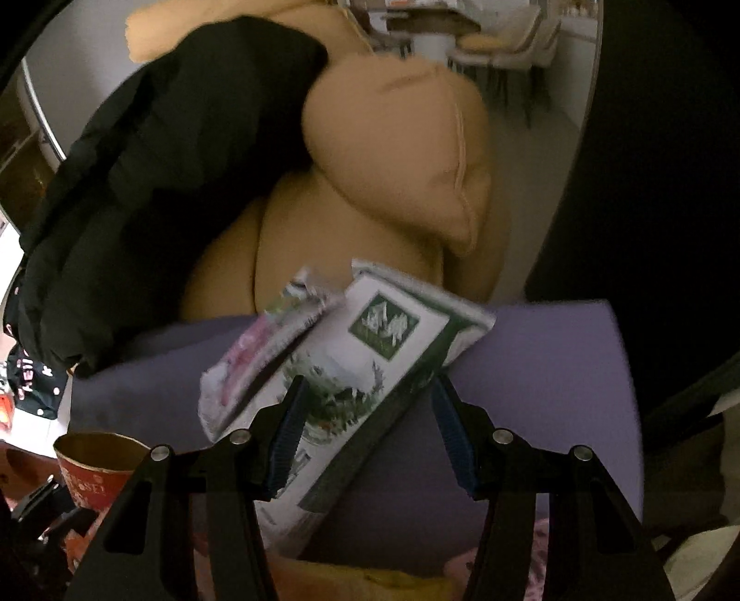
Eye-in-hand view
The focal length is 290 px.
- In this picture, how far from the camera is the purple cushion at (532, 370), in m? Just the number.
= 0.139
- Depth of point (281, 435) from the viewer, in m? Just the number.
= 0.082
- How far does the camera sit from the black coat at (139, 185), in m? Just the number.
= 0.202
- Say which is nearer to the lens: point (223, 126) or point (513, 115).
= point (223, 126)
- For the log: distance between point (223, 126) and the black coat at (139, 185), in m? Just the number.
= 0.110
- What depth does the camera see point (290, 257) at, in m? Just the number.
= 0.266
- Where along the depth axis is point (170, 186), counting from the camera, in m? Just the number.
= 0.203
